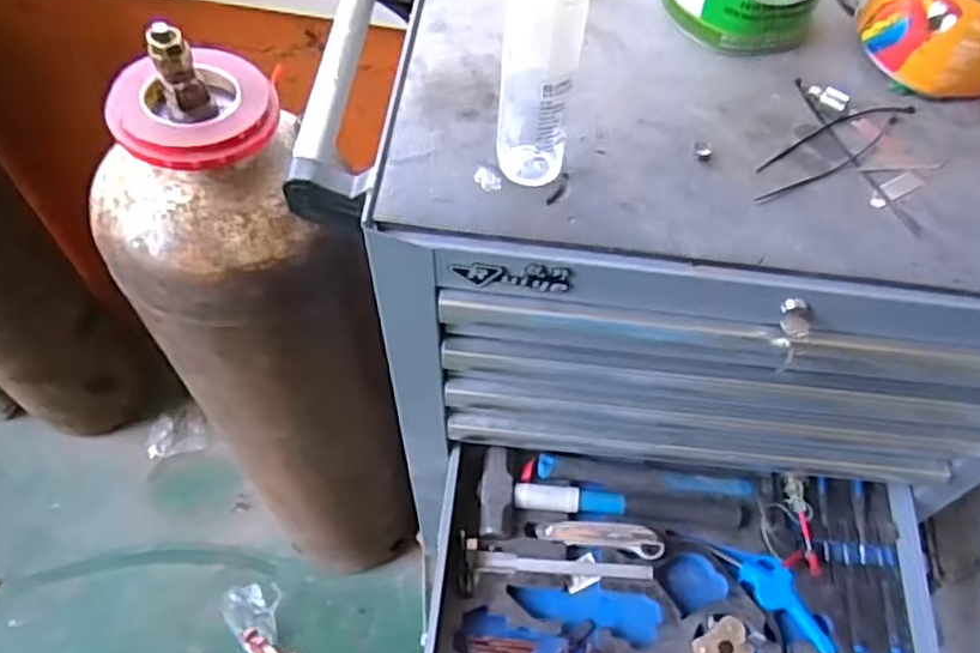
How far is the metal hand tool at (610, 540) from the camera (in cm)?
92.0
